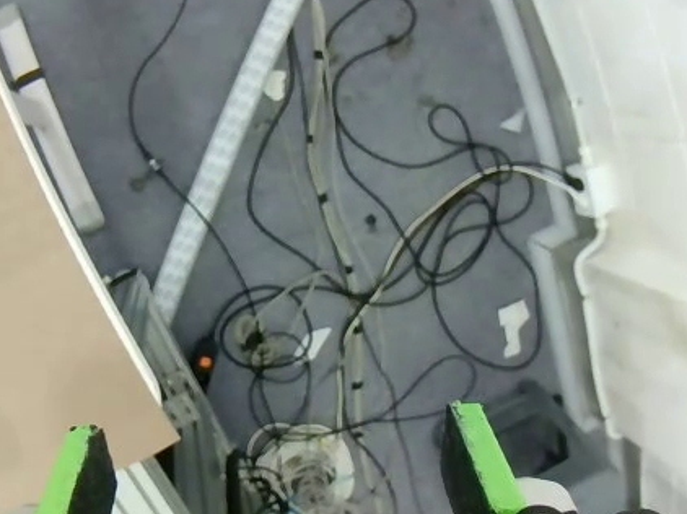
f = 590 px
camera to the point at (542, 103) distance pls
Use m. 1.359
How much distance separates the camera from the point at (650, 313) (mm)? 1179
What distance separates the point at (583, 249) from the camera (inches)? 54.1
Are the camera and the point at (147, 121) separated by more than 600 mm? Yes
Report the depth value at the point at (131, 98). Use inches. 44.9
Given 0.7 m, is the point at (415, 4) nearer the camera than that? No
